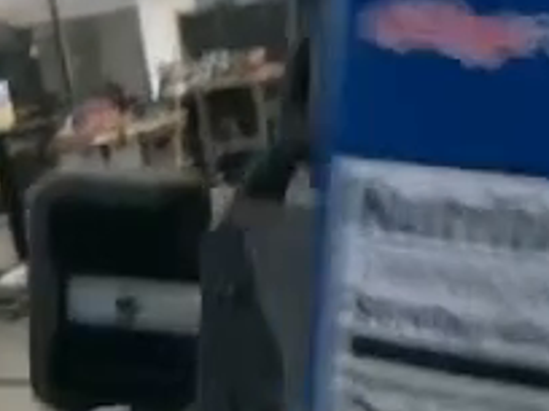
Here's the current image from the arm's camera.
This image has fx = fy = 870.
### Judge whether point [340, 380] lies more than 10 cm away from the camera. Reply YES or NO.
NO

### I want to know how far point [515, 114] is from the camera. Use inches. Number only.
2.5

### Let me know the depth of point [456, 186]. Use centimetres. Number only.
6.7

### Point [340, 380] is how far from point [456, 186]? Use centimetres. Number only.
1.9

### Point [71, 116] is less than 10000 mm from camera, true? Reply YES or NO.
YES

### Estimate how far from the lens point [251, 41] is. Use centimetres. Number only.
570.4

